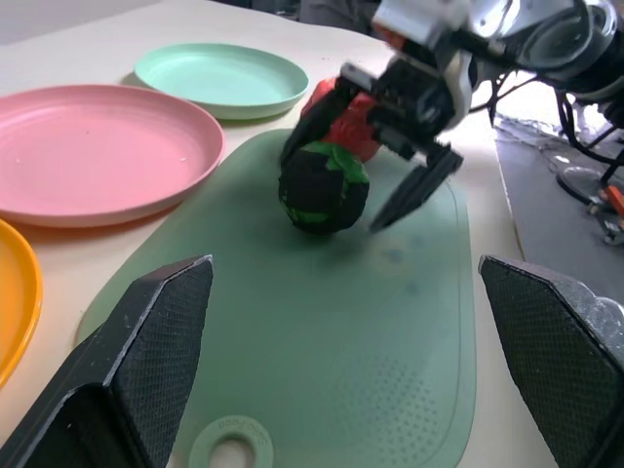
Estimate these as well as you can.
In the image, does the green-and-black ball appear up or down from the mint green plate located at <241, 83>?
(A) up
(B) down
(B) down

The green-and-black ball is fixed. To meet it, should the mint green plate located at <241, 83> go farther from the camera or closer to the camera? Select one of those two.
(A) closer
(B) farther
(A) closer

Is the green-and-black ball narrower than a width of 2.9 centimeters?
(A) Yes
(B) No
(B) No

